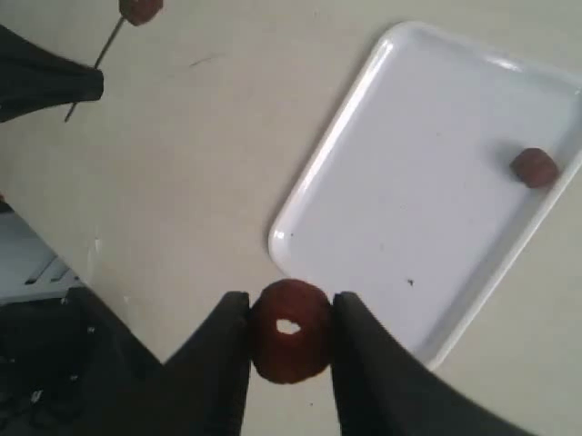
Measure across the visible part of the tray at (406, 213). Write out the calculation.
Actual span: about 19.5 cm
Edges: (337, 114), (529, 238)
Span in the image = sqrt((529 - 337)^2 + (238 - 114)^2) = 229 px
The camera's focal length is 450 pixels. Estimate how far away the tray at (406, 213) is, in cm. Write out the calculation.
Depth = focal length * actual span / span in the image = 450 * 19.5 / 229 = 38.3 cm
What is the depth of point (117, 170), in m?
0.627
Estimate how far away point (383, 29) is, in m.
0.426
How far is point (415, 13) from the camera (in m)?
0.410
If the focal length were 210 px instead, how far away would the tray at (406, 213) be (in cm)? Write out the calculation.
Depth = focal length * actual span / span in the image = 210 * 19.5 / 229 = 17.9 cm
